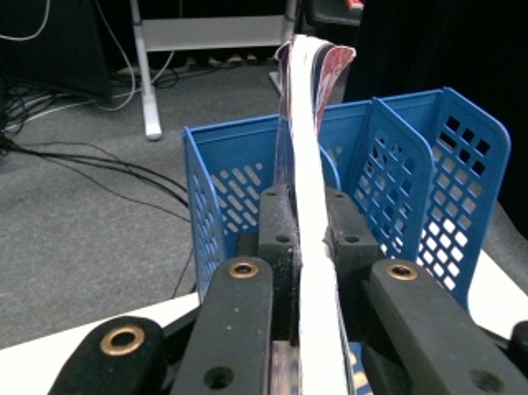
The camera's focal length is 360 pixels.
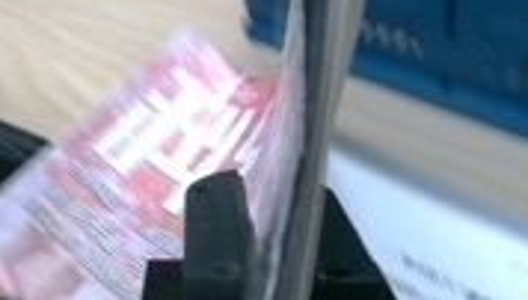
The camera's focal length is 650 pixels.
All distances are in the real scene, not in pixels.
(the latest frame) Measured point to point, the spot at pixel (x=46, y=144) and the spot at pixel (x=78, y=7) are 0.104 meters apart.
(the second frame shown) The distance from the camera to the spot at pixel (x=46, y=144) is 0.214 meters.
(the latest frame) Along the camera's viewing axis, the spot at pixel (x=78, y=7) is 0.296 meters out.
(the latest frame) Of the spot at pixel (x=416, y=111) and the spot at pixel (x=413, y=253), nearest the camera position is the spot at pixel (x=413, y=253).
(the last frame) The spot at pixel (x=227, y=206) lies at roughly 0.098 meters from the camera.
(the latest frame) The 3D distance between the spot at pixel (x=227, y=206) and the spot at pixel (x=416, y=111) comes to 0.124 meters.
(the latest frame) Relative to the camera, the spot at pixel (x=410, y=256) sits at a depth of 0.174 meters.
